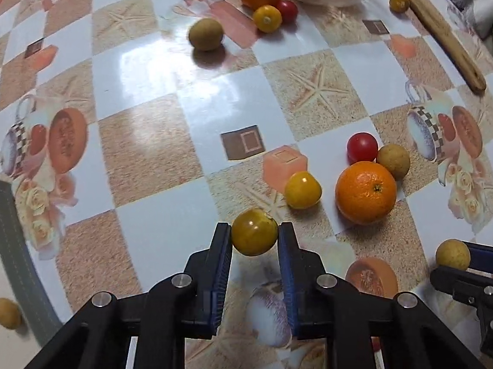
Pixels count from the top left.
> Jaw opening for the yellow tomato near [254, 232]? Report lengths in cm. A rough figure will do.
About 2 centimeters.
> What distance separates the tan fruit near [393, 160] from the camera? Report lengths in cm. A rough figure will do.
About 15 centimeters.
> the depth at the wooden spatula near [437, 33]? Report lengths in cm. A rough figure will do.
About 21 centimeters.
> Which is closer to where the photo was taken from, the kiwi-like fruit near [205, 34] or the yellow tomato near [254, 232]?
The yellow tomato.
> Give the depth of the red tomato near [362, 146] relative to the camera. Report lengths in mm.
About 161 millimeters.
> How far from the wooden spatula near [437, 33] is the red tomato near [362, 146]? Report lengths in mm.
About 192 millimeters.
